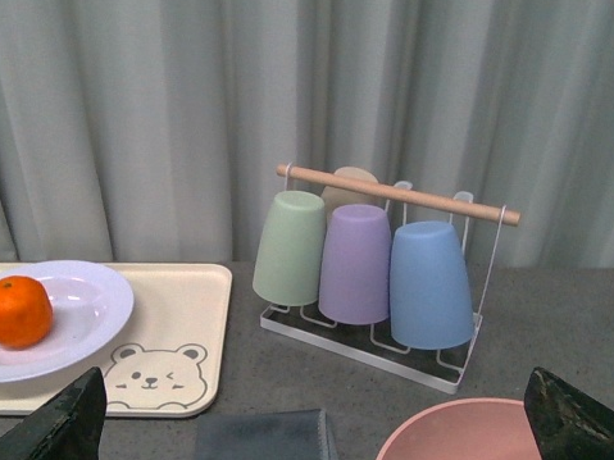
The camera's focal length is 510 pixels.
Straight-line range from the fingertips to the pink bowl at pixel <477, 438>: 33.3 centimetres.
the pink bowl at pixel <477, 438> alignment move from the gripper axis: Right by 15.0 centimetres, down by 23.0 centimetres.
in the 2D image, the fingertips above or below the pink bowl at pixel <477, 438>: Above.
